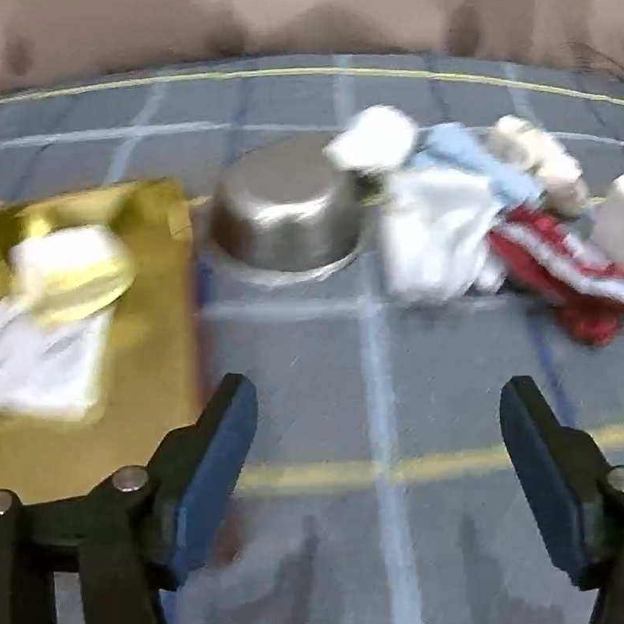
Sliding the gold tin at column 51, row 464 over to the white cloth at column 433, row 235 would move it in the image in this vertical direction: up.
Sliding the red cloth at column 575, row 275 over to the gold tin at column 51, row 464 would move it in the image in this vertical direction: down.
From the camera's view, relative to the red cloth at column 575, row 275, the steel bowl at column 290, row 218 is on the left.
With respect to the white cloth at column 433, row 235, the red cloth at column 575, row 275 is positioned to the right in the frame.
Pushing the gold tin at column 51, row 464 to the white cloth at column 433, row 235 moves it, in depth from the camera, farther
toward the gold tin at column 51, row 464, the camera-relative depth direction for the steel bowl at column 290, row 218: closer
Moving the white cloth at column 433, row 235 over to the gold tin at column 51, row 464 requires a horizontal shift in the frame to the left.
